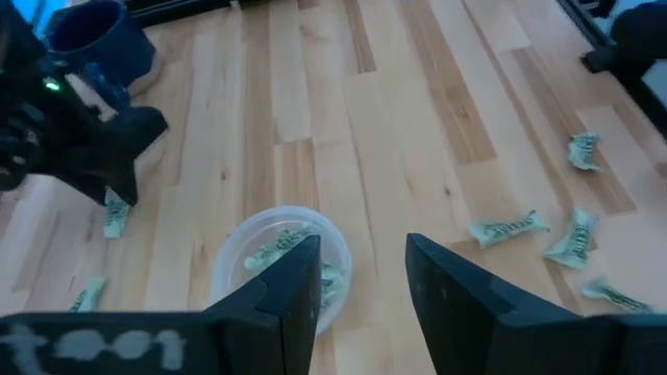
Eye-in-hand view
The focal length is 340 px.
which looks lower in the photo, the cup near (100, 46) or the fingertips the fingertips
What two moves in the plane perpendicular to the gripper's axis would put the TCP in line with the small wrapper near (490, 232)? right: 0.118 m and down: 0.072 m
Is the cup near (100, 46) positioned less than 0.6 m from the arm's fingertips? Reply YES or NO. YES
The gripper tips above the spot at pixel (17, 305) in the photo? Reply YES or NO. YES
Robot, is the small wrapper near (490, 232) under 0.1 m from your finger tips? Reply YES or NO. NO
